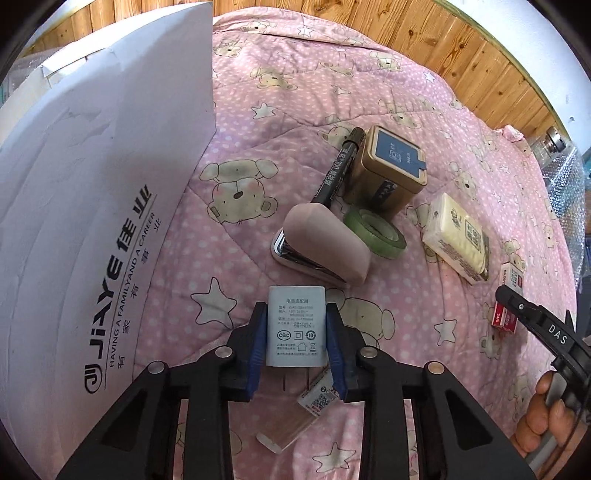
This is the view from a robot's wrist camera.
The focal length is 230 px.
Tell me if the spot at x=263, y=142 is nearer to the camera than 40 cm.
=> Yes
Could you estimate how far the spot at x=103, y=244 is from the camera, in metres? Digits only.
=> 0.069
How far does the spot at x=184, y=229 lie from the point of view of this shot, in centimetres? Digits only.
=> 13.6
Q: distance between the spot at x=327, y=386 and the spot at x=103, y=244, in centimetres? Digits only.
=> 13.4
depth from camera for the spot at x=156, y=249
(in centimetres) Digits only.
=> 12.2
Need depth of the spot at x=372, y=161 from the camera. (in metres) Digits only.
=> 0.130
